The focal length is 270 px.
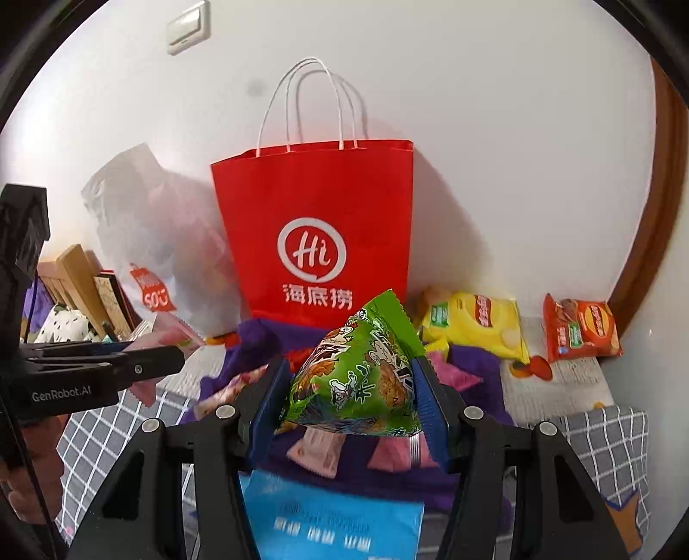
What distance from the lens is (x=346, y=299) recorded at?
33.4 centimetres

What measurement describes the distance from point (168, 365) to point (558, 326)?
50.3 centimetres

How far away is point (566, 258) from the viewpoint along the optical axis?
0.340 meters

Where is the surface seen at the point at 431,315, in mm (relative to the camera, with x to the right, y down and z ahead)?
(117, 32, 366)

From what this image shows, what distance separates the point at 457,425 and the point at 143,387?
0.172 metres

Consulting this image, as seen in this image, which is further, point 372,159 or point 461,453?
point 372,159

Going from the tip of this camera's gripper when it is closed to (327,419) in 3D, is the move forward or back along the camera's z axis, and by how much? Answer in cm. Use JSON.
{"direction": "back", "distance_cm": 3.6}

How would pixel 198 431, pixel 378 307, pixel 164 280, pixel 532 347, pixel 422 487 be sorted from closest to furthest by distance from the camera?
pixel 198 431 → pixel 378 307 → pixel 422 487 → pixel 164 280 → pixel 532 347

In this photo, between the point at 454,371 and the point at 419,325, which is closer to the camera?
the point at 454,371

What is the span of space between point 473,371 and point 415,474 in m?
0.151

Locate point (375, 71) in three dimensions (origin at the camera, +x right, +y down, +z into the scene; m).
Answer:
(0.032, -0.271, 0.242)

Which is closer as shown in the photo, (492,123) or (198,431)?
(198,431)

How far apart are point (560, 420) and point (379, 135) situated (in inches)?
17.57

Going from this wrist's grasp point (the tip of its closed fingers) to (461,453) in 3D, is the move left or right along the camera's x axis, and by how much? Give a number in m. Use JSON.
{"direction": "right", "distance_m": 0.031}

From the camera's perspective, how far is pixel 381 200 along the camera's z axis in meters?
0.250

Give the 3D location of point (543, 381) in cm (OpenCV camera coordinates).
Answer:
(29.1, 13.2, 30.5)

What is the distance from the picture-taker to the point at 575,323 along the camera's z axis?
0.327 m

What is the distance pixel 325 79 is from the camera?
0.256 m

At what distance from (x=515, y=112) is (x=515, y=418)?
0.393 metres

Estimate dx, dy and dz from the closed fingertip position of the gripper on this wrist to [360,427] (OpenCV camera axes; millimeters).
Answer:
(3, 19, -29)

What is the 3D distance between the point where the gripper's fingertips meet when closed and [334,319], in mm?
229

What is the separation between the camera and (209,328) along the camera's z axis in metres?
0.388

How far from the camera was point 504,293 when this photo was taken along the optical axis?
40.5 cm

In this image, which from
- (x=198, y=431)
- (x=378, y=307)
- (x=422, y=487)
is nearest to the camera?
(x=198, y=431)

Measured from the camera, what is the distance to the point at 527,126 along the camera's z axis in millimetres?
241

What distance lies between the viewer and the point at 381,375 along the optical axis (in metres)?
0.100

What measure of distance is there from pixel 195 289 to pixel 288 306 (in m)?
0.142
